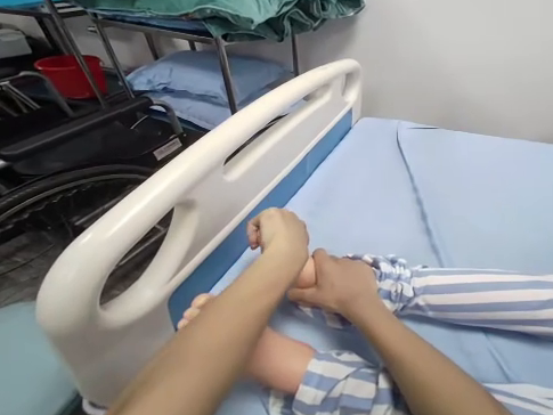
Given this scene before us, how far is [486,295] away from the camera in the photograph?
1.524ft

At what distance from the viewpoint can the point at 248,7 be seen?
2.559 feet

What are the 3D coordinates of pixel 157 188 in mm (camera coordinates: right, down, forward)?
(-118, -30, 400)

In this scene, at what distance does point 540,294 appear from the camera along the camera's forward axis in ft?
1.477

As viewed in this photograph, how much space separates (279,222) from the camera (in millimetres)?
442

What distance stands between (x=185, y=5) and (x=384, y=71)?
0.921 m

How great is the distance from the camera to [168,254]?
1.606 feet

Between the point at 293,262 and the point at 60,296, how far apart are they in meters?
0.203

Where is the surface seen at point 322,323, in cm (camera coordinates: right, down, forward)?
(7.0, 20.7, 54.1)

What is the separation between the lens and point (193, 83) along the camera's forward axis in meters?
1.334

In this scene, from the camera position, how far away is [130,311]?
1.486ft

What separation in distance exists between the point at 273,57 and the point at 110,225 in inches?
52.94

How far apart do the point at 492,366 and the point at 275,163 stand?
1.563ft

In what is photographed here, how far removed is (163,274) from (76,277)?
123mm

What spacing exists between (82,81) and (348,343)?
1747 millimetres

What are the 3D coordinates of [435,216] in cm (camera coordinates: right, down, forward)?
(31.0, 2.4, 66.5)

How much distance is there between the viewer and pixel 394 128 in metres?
0.935

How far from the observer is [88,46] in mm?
2064
